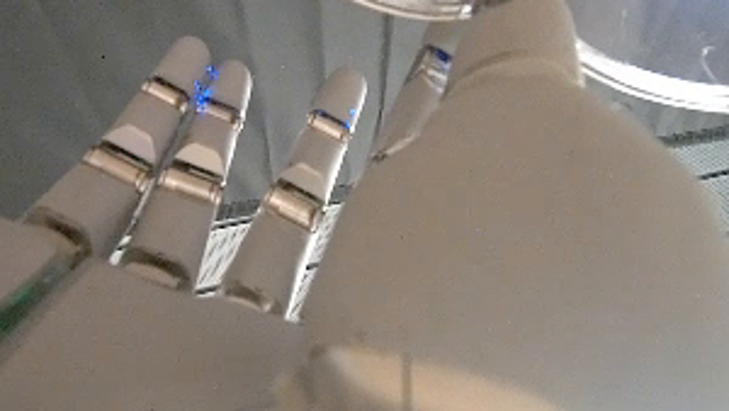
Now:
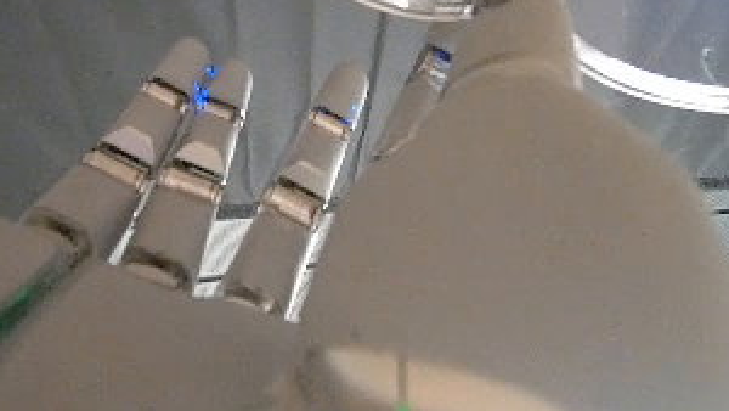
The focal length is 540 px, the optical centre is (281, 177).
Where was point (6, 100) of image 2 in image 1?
[27, 118]
